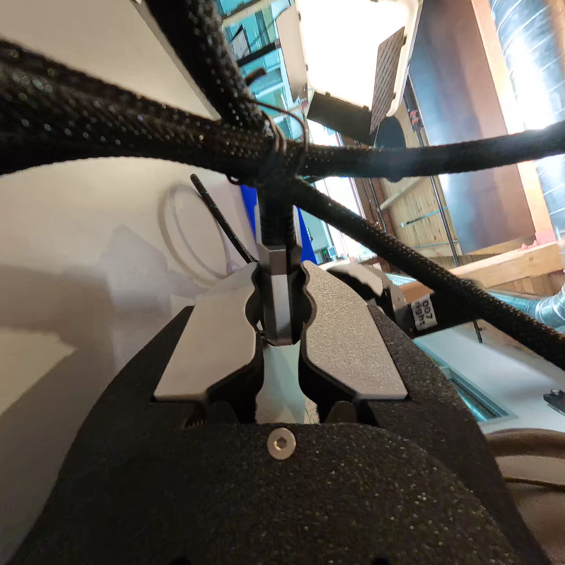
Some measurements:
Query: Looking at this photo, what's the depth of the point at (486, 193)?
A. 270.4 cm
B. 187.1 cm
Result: B.
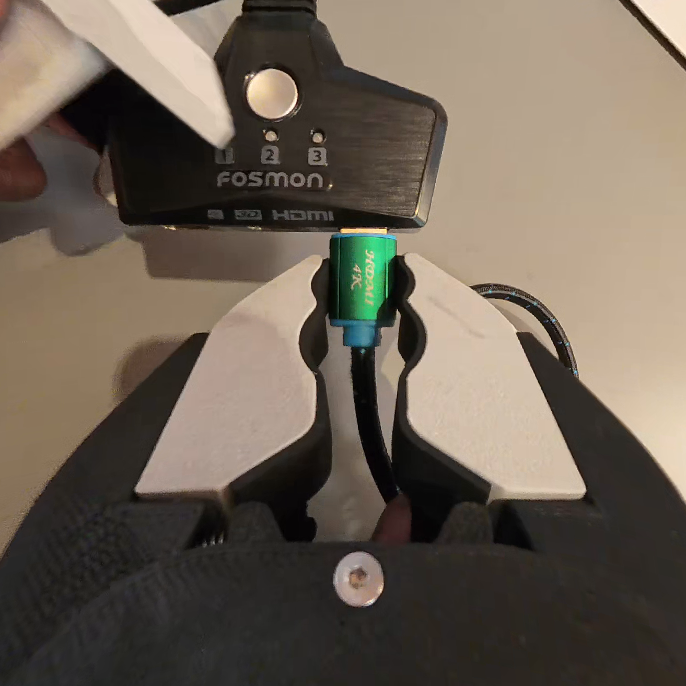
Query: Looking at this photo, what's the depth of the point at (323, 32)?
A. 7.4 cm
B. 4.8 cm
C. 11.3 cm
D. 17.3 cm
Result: C.
